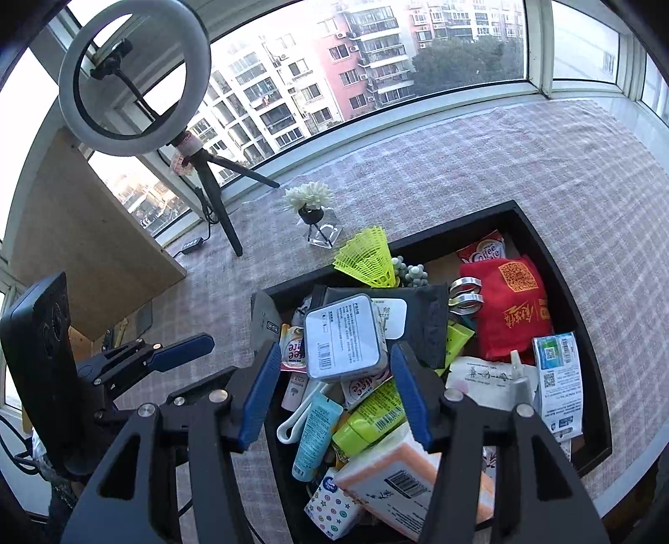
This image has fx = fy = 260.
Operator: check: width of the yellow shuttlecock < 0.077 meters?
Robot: Yes.
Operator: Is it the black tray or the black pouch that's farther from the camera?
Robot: The black tray.
